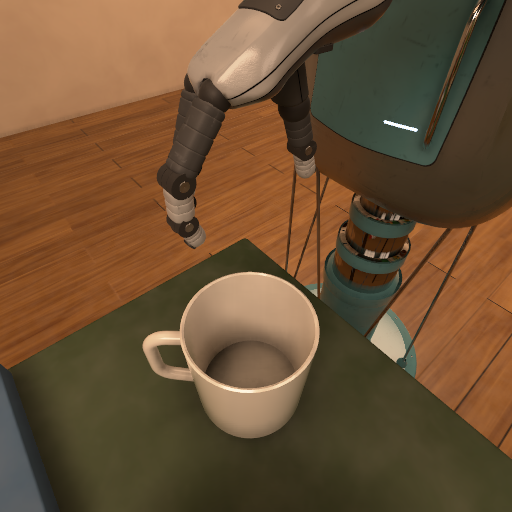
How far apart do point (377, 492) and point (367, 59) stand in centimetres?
43.2

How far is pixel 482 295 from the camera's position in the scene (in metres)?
1.445

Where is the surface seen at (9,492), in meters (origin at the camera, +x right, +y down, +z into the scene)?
(-0.179, 0.172, 0.245)

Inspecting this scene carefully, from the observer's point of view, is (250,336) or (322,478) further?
(250,336)

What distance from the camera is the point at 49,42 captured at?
89.62 inches

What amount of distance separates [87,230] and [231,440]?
5.487ft

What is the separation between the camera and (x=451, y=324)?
52.83 inches

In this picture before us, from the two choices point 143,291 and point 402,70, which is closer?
point 402,70

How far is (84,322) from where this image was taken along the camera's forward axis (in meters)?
1.335

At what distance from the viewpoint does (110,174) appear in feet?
6.814

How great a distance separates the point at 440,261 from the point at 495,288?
24.1cm

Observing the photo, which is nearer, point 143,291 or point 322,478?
point 322,478

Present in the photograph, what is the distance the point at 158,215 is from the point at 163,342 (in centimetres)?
163.3

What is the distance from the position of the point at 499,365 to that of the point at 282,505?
1305mm

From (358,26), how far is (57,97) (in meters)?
2.954

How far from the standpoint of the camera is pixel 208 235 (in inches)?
66.77

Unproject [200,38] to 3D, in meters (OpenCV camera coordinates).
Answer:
(-0.483, -1.891, 2.925)

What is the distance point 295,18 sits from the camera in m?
0.160

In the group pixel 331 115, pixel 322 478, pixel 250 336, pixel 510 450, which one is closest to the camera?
pixel 322 478

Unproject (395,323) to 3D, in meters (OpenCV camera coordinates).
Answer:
(0.426, 0.206, 1.027)

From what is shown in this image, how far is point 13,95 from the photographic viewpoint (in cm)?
230.9

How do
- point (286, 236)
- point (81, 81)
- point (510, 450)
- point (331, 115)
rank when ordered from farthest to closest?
point (81, 81), point (286, 236), point (510, 450), point (331, 115)

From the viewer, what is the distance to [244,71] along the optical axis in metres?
0.162
